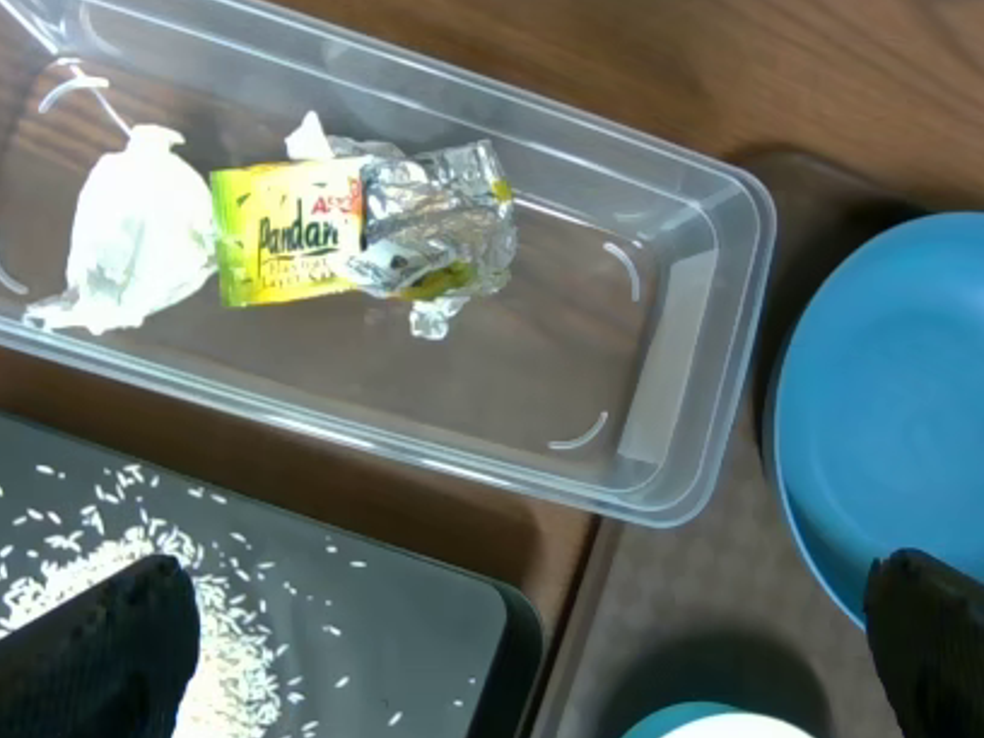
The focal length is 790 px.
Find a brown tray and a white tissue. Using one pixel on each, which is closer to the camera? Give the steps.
Brown tray: pixel (705, 621), depth ≈ 36.5 cm
White tissue: pixel (143, 230), depth ≈ 30.6 cm
Depths: 30.6 < 36.5
Closer to the camera: white tissue
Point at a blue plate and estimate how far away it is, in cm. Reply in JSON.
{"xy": [973, 423], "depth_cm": 39.4}
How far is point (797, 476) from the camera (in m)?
0.371
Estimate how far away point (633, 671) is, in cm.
35.7
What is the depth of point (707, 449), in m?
0.274
